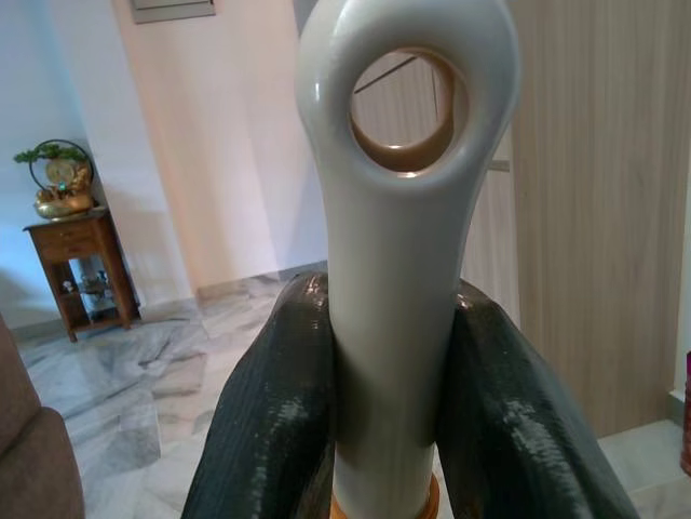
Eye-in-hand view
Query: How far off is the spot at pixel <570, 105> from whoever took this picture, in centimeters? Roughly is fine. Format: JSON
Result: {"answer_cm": 88}
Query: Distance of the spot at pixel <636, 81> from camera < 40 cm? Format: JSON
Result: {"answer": false}
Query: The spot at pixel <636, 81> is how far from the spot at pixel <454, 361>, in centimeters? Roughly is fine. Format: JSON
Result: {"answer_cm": 107}
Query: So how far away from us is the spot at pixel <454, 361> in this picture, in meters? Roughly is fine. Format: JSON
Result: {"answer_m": 0.07}
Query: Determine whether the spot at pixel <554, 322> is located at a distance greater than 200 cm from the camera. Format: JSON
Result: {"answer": false}
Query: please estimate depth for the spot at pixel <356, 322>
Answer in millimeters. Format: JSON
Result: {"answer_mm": 67}
